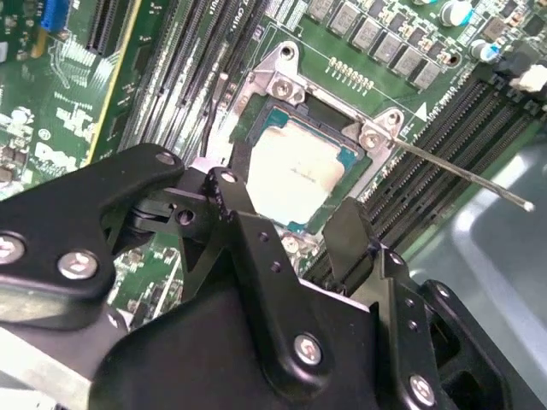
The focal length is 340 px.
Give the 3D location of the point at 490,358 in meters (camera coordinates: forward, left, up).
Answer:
(0.090, -0.059, -0.042)

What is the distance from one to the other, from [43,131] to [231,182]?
0.113 meters

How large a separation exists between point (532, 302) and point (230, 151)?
0.143 m

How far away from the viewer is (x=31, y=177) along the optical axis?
0.571 feet

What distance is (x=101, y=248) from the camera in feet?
0.215

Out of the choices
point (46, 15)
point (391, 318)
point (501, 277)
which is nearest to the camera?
point (391, 318)

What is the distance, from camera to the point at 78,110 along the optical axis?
155mm

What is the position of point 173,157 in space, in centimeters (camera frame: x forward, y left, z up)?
(10.5, 3.1, 1.4)

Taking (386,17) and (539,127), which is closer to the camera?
(386,17)

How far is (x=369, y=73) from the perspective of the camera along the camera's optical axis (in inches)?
5.72

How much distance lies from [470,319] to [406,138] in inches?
3.48

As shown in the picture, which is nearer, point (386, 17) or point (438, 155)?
point (386, 17)

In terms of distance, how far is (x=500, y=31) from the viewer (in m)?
0.135

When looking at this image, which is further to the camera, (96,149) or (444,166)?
(444,166)

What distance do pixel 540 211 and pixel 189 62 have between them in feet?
0.544

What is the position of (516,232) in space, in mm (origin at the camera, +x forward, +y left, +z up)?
(153, -112, -13)

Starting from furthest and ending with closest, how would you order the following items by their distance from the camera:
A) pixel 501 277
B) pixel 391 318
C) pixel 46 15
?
pixel 501 277 > pixel 46 15 > pixel 391 318

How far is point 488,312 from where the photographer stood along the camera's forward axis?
14.5 cm

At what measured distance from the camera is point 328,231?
15.0 cm

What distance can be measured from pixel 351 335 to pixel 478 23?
13.4 centimetres

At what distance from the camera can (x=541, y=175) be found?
0.507 ft

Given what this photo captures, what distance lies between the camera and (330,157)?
0.158 meters

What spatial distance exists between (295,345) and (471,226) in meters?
0.153
